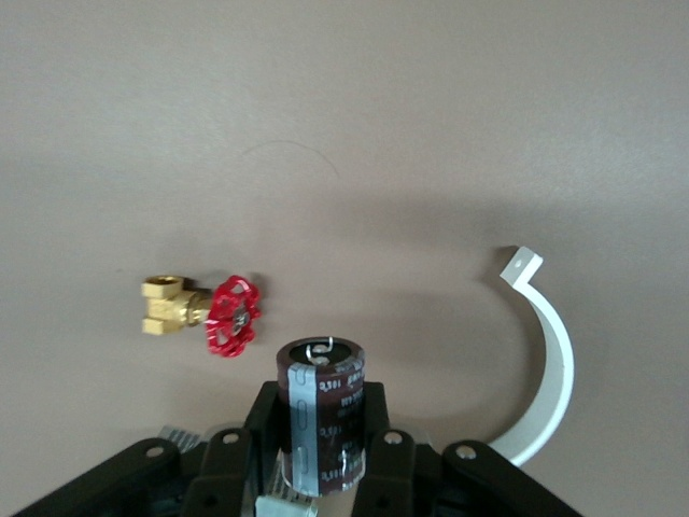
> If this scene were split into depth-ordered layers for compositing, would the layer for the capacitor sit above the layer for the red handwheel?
yes
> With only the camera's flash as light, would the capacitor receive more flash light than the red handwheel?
yes
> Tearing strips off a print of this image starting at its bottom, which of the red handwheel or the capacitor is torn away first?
the capacitor
